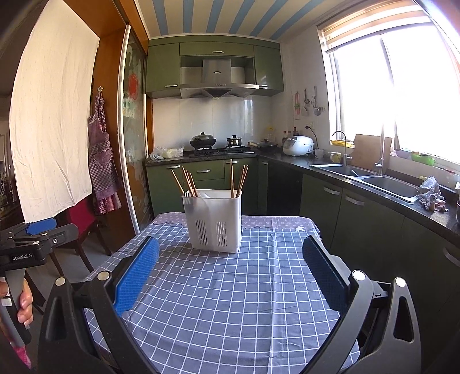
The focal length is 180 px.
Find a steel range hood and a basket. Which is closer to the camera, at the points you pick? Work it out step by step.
Steel range hood: pixel (216, 76), depth ≈ 189.1 cm
Basket: pixel (213, 216), depth ≈ 42.9 cm
Depths: 42.9 < 189.1
Closer: basket
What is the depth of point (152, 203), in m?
1.947
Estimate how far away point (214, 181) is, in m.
2.026
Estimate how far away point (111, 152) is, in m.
1.166
